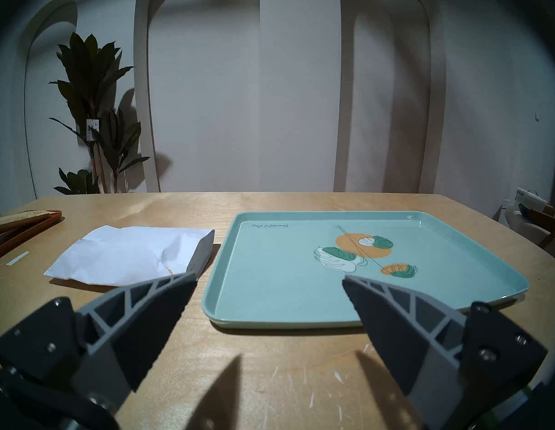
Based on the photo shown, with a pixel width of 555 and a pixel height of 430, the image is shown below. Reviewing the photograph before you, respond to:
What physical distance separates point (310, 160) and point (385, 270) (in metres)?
1.304

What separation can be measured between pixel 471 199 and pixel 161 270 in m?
2.232

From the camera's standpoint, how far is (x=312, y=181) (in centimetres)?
151.2

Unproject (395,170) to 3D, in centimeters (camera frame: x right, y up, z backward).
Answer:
(93.9, 35.5, -171.5)

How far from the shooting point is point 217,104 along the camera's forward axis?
1.465 metres

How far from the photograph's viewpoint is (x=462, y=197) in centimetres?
161.4

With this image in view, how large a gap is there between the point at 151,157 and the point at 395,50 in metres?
1.947

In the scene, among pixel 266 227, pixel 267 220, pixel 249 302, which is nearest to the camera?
pixel 249 302

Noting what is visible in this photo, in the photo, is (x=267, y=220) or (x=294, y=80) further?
(x=294, y=80)

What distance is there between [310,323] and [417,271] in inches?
5.97

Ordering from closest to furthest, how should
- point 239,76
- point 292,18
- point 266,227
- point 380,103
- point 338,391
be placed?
1. point 338,391
2. point 266,227
3. point 292,18
4. point 239,76
5. point 380,103

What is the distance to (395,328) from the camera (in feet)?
0.235

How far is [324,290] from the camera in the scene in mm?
209

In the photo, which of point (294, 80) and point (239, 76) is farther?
point (239, 76)

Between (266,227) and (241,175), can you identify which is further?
(241,175)

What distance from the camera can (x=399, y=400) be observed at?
11.1cm

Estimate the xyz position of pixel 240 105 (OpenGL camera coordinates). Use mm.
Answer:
(-253, 760, -1475)

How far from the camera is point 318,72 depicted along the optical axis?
1289mm

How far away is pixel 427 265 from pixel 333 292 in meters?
0.132

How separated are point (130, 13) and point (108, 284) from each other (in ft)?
5.778

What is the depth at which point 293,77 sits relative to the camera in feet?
4.242

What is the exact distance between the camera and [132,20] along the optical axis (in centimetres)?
106.3

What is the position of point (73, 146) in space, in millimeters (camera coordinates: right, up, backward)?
(-1503, 509, -1361)
